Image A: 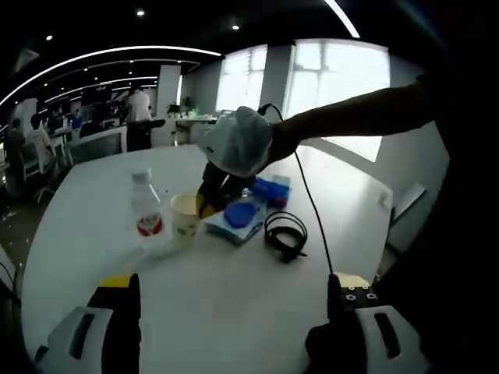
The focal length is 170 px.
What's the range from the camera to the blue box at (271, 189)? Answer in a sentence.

The blue box at (271, 189) lies at roughly 20.6 in from the camera.

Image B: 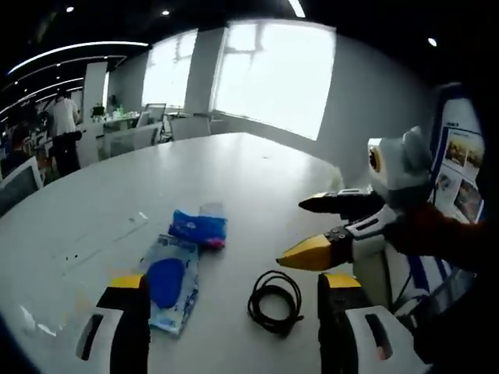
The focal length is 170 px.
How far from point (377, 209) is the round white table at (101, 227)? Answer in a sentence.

The round white table at (101, 227) and point (377, 209) sit about 23.7 in from each other.

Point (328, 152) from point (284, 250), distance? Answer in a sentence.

In the real scene, point (328, 152) and point (284, 250) are separated by 75.8 in, point to point.

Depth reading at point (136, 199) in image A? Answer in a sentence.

The image puts point (136, 199) in image A at a depth of 9.1 in.

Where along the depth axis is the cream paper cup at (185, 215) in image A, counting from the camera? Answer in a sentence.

The camera's distance to the cream paper cup at (185, 215) in image A comes out to 11.4 in.

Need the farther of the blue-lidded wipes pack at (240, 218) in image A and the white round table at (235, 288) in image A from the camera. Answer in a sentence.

As for the blue-lidded wipes pack at (240, 218) in image A and the white round table at (235, 288) in image A, the farther away is the blue-lidded wipes pack.

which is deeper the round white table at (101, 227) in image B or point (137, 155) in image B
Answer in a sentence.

Of the two, the round white table at (101, 227) in image B and point (137, 155) in image B, the farther is point (137, 155) in image B.

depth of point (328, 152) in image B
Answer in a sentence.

Point (328, 152) in image B is at a depth of 73.6 in.

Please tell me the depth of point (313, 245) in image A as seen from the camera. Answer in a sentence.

The camera's distance to point (313, 245) in image A comes out to 14.9 in.

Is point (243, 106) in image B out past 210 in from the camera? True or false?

False

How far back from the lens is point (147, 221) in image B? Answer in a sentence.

Seen from the camera, point (147, 221) in image B lies at a depth of 16.0 in.

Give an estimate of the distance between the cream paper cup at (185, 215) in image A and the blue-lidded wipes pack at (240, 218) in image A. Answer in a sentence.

The cream paper cup at (185, 215) in image A and the blue-lidded wipes pack at (240, 218) in image A are 6.3 in apart.

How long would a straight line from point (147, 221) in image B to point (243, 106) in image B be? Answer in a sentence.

Measured in 3D, the distance from point (147, 221) in image B to point (243, 106) in image B is 95.7 in.

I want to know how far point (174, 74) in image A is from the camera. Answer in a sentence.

The depth at point (174, 74) in image A is 161.2 in.

